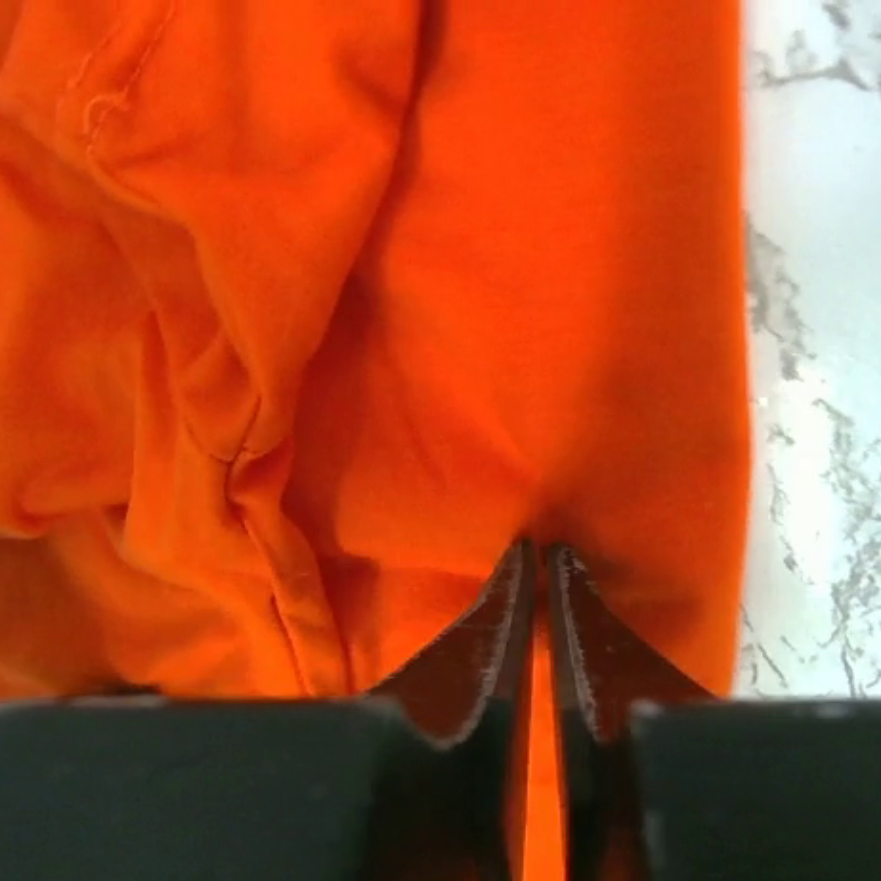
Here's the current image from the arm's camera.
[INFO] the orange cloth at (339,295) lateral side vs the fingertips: Left
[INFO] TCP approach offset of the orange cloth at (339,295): 0.8 inches
